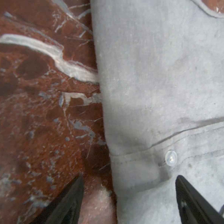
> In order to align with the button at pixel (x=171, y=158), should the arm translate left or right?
right
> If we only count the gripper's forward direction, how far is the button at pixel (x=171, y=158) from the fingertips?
around 15 millimetres
